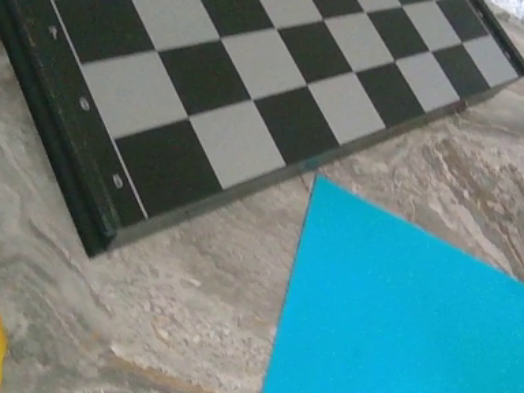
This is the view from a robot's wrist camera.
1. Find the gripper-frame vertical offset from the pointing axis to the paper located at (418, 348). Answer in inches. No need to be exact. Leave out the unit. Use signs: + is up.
-7
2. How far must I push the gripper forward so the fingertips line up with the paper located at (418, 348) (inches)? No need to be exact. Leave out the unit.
6
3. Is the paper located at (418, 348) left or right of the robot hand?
right
